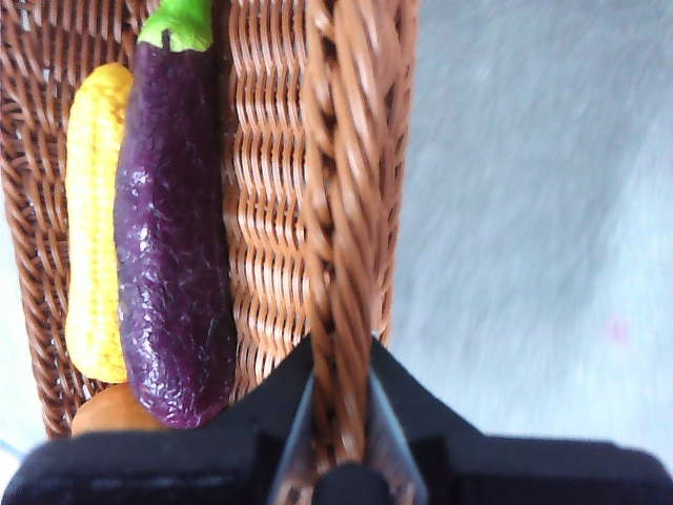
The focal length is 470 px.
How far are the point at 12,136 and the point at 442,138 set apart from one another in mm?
203

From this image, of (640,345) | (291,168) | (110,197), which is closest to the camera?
(291,168)

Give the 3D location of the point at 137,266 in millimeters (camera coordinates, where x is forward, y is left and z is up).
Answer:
(170, 74, -6)

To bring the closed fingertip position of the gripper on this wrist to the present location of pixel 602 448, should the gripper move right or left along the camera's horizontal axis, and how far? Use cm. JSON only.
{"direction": "right", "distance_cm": 3.2}

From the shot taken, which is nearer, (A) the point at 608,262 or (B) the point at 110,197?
(B) the point at 110,197

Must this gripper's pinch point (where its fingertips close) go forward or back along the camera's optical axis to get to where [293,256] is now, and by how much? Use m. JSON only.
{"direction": "forward", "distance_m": 0.041}

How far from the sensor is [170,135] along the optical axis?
0.167 metres

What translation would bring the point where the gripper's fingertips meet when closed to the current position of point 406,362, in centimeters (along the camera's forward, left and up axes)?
(13.8, -3.5, -3.8)

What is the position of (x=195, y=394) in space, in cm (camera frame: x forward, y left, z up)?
(17.8, 5.6, -5.3)

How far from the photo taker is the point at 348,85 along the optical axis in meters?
0.094

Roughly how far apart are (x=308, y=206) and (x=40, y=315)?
18.8 cm

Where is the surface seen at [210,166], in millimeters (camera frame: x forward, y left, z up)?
(178, 50, 32)

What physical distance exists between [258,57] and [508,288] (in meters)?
0.163

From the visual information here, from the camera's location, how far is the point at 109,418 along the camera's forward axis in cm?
20.2

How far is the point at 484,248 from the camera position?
0.246 metres

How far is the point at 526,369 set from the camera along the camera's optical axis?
24.7 centimetres

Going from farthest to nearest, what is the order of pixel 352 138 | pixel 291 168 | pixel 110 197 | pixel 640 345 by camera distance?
pixel 640 345 > pixel 110 197 > pixel 291 168 > pixel 352 138

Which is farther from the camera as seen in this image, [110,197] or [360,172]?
[110,197]

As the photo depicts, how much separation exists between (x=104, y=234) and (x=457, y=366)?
18.7 cm

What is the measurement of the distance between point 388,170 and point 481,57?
0.521 feet

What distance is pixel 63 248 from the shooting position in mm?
227

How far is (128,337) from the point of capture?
0.576 feet

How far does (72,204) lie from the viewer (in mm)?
196

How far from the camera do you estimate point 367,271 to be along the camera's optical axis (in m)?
0.103

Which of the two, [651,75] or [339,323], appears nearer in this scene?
[339,323]

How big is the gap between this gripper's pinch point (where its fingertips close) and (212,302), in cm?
6.9

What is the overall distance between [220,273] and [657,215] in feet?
0.635
